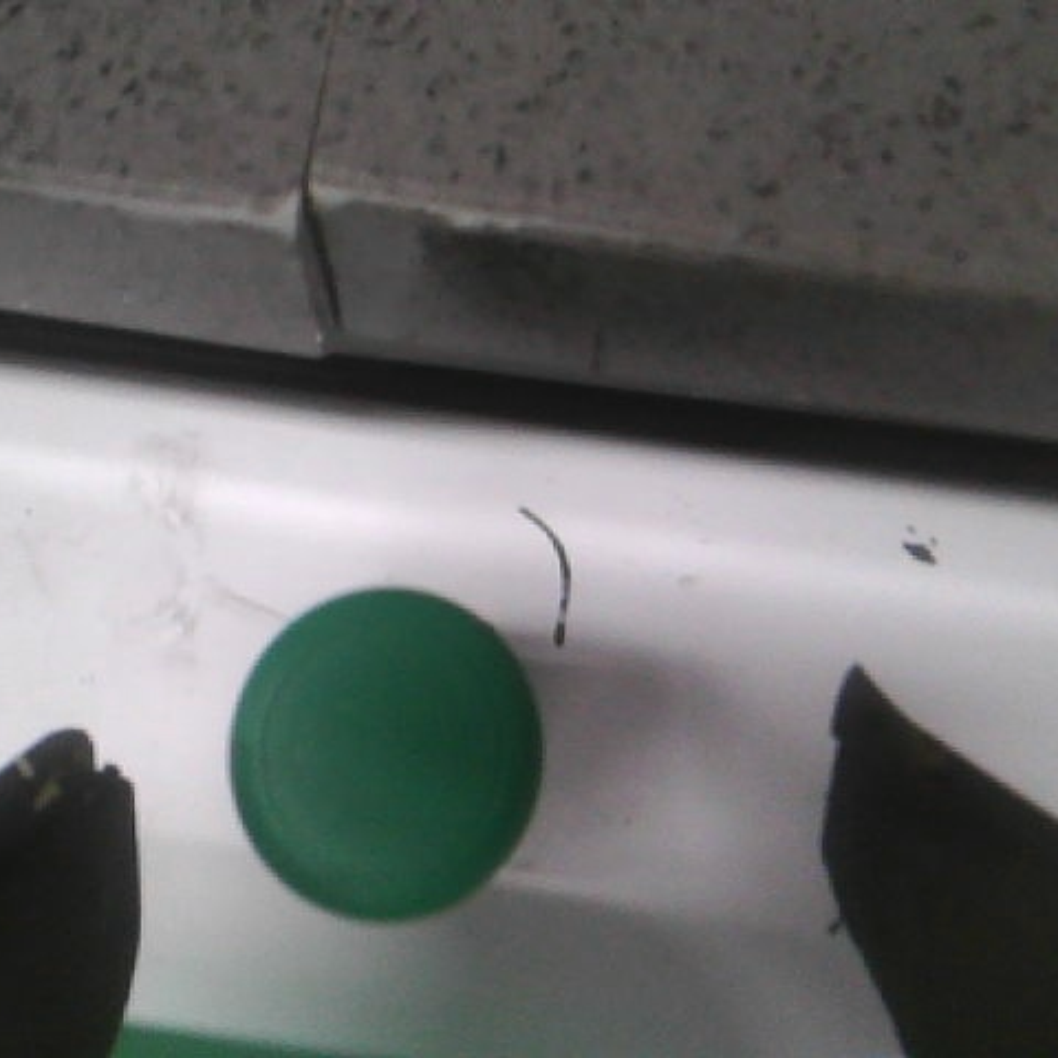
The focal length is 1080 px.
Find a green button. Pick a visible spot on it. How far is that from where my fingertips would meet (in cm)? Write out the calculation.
Where the fingertips would meet: pixel (479, 801), depth ≈ 11.7 cm
Green button: pixel (386, 728), depth ≈ 13.2 cm
Ahead = object depth - fingertip depth = 13.2 - 11.7 = 1.5 cm
Right of the fingertips ≈ -1.1 cm
Down from the fingertips ≈ -0.5 cm
Total distance = √(ahead² + right² + down²) = √(1.5² + (-1.1)² + (-0.5)²) = 1.9 cm
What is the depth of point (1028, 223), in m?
0.13
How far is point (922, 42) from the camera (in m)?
0.13
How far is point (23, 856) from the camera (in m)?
0.09
